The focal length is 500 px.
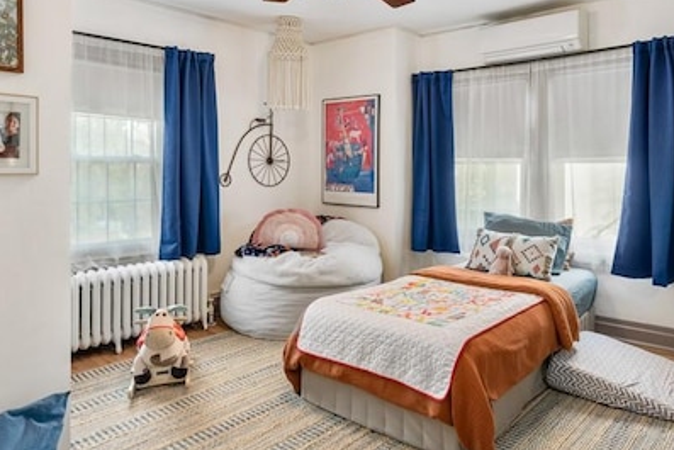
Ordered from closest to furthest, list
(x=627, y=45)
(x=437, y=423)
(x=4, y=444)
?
(x=4, y=444)
(x=437, y=423)
(x=627, y=45)

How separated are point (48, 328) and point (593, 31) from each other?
4.03 meters

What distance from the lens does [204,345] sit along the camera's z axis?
4003 millimetres

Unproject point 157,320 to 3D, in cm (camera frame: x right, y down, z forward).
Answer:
(-114, 60, 338)

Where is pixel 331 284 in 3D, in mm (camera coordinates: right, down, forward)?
(-26, 465, 4066)

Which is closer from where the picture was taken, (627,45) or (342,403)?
(342,403)

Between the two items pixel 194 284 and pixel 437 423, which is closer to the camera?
pixel 437 423

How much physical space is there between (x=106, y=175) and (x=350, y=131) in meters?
2.23

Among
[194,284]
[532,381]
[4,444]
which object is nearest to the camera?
[4,444]

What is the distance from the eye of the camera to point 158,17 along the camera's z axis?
4158mm

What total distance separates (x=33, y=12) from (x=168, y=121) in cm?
271

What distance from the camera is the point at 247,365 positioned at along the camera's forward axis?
3569 mm

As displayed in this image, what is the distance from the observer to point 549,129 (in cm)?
399

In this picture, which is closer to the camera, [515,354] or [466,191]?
[515,354]

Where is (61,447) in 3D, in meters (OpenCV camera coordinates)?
(-0.84, 0.68, 1.67)

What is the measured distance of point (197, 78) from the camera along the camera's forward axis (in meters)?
4.32

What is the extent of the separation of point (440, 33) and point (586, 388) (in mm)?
3346

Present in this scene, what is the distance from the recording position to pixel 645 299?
3.65m

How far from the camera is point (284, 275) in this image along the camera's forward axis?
13.3 ft

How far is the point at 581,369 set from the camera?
114 inches

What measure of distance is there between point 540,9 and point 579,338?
2.62 meters

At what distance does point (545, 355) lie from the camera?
283 cm

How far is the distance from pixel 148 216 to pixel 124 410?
1.69m
